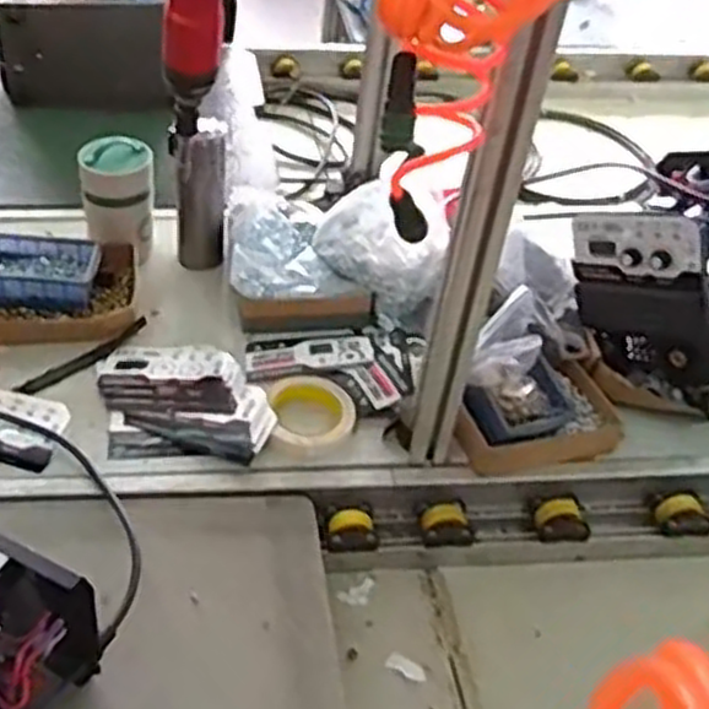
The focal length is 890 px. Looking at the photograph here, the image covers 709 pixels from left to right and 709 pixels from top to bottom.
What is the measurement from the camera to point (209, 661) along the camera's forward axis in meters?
0.817

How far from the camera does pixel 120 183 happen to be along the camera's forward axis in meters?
1.115

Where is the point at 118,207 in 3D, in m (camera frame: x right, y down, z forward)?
(-0.311, -0.193, 1.139)

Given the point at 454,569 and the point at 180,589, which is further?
the point at 454,569

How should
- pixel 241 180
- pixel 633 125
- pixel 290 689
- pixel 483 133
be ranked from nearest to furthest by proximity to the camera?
pixel 483 133
pixel 290 689
pixel 241 180
pixel 633 125

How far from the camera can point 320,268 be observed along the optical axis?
1143 mm

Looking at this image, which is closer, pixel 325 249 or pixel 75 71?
pixel 325 249

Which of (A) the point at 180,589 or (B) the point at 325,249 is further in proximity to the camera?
(B) the point at 325,249

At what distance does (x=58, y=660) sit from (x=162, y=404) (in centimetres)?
33.0

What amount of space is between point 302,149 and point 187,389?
2.345 feet

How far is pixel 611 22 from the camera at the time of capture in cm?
209.5

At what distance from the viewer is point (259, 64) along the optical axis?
1.739 metres

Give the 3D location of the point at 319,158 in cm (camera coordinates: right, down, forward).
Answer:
(-6.4, -35.1, 158.0)

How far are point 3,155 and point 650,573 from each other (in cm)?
107.2

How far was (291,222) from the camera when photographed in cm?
118.4

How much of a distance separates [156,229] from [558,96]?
3.437 feet

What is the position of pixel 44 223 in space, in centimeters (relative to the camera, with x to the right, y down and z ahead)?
(-44.6, -18.8, 123.6)

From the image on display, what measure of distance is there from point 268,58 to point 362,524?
1155 mm

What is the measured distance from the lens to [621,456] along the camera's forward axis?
1.046m

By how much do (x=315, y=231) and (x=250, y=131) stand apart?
431 millimetres

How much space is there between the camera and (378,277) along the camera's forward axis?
1.105 meters

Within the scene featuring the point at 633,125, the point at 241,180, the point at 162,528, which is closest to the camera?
the point at 162,528

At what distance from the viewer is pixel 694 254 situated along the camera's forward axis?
3.263ft
